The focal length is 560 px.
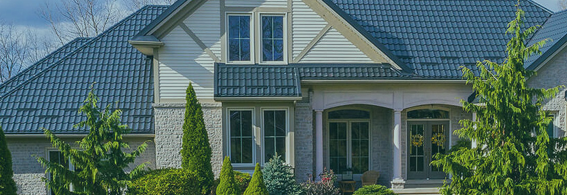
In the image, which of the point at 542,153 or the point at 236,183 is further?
the point at 236,183

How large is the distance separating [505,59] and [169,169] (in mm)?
10821

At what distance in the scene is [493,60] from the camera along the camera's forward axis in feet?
58.0

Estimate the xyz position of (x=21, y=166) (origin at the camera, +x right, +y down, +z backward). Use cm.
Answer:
(-784, 205, -1751)

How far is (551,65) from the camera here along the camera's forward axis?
54.6 ft

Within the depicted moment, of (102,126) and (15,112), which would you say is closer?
(102,126)

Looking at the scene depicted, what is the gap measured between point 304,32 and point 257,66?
178 centimetres

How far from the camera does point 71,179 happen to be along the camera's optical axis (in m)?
13.4

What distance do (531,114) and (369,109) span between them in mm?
6510

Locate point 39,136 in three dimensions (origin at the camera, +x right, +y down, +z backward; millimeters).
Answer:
(-7214, 1167, -17301)

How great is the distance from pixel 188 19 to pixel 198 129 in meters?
3.60

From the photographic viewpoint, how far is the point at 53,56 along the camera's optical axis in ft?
67.8

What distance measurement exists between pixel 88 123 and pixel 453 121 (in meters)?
11.0

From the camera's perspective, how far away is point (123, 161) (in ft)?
45.7

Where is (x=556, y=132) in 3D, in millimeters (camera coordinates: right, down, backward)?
(8339, 1055, -16603)

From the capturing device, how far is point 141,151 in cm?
1405

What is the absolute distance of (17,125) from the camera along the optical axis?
57.0 ft

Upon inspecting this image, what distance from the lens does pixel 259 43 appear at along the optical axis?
17.1 m

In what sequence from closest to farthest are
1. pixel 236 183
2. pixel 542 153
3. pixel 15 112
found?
1. pixel 542 153
2. pixel 236 183
3. pixel 15 112

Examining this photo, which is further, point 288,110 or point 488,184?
point 288,110

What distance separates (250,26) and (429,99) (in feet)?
19.4

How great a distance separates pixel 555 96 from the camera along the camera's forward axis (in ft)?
54.9

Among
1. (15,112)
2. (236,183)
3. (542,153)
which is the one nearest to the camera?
(542,153)
